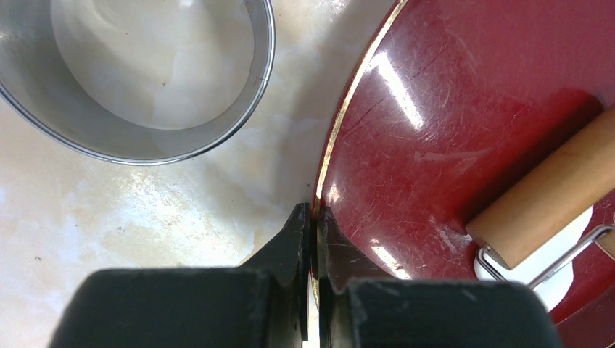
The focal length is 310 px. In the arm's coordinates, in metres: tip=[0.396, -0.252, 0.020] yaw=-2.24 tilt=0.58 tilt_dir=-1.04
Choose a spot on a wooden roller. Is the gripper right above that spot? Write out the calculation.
Wooden roller: at (566, 184)
Spot straight below the gripper: (312, 213)
Error right in the image ≈ 0.124 m
Error up in the image ≈ 0.013 m
Image right, in the arm's axes = (cos(yaw), sin(yaw)) = (cos(-2.24), sin(-2.24)) = (-0.620, -0.784)
Image up, in the arm's axes = (-sin(yaw), cos(yaw)) = (0.784, -0.620)
Move = error right * image right + error up * image up = 0.124 * (-0.620, -0.784) + 0.013 * (0.784, -0.620) = (-0.067, -0.105) m
Target = tip + move = (0.396, -0.252) + (-0.067, -0.105) = (0.329, -0.357) m
Distance to move = sqrt((-0.067)^2 + (-0.105)^2) = 0.125 m
Lined up (within 0.02 m)? 0.125 >= 0.02, so no
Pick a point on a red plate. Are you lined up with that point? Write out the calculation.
Red plate: at (483, 79)
Spot straight below the gripper: (312, 213)
Error right in the image ≈ 0.081 m
Error up in the image ≈ 0.062 m
Image right, in the arm's axes = (cos(yaw), sin(yaw)) = (cos(-2.24), sin(-2.24)) = (-0.620, -0.784)
Image up, in the arm's axes = (-sin(yaw), cos(yaw)) = (0.784, -0.620)
Move = error right * image right + error up * image up = 0.081 * (-0.620, -0.784) + 0.062 * (0.784, -0.620) = (-0.002, -0.102) m
Target = tip + move = (0.396, -0.252) + (-0.002, -0.102) = (0.394, -0.354) m
Distance to move = sqrt((-0.002)^2 + (-0.102)^2) = 0.102 m
Lined up (within 0.02 m)? 0.102 >= 0.02, so no
